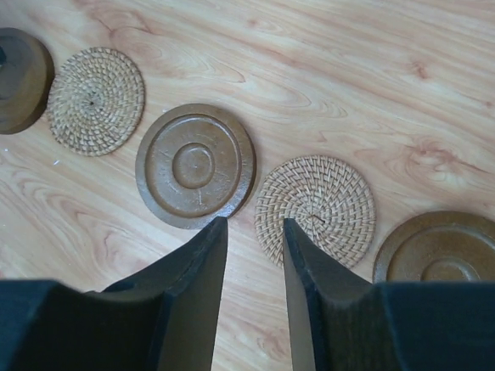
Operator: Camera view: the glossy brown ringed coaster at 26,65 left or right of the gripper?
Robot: Easy: left.
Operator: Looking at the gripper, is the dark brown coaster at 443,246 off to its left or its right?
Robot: It's right for the dark brown coaster at 443,246.
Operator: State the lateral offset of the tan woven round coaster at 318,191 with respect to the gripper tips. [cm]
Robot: From here, 4.7 cm to the right.
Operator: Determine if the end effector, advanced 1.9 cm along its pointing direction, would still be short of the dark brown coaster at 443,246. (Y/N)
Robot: Y
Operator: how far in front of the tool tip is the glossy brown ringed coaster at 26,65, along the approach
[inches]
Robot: 8.8 in forward.
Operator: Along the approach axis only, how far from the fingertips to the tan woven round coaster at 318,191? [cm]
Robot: 8.6 cm.
